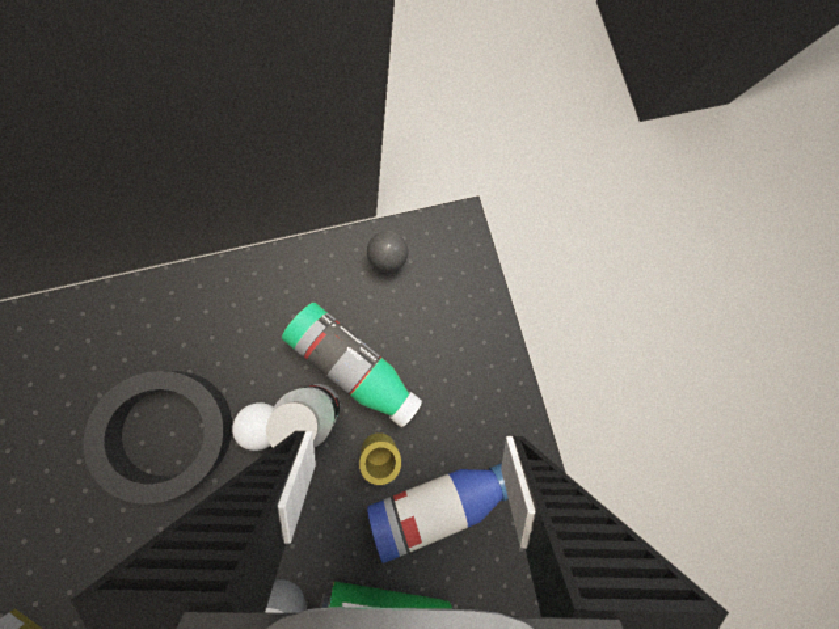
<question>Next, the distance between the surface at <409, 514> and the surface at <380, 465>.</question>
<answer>53 mm.</answer>
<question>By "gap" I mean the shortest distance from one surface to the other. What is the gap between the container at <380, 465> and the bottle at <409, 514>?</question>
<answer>20 mm.</answer>
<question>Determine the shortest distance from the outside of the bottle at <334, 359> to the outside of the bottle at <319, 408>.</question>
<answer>7 mm.</answer>
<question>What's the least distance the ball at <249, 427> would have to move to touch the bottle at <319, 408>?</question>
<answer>8 mm.</answer>
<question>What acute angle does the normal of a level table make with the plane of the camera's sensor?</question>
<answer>79°.</answer>
